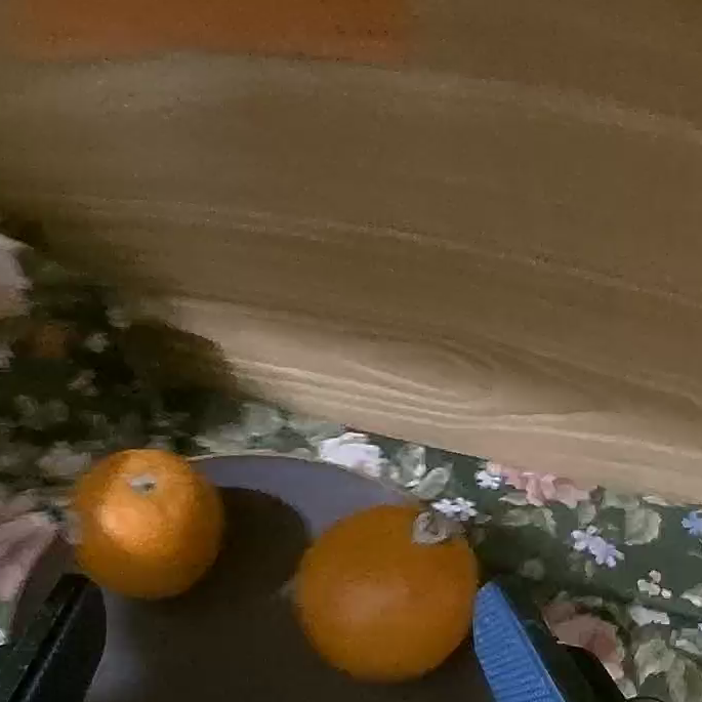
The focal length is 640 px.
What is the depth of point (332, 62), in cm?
23.3
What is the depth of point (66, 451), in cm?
32.6
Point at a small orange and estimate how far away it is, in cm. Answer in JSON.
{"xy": [148, 517], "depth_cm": 22.6}
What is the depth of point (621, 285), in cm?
25.2
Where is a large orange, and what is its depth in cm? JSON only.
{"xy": [386, 585], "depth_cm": 20.3}
